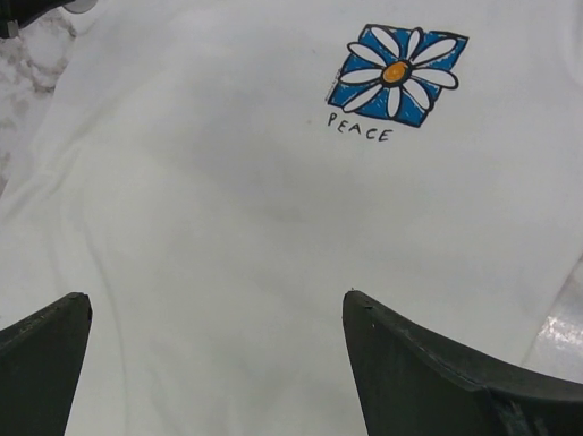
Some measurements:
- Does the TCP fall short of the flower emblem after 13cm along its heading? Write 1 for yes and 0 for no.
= 1
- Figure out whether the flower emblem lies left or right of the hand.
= right
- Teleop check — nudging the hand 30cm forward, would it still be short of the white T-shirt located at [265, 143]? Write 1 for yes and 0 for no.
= 0
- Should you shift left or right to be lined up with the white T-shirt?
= right
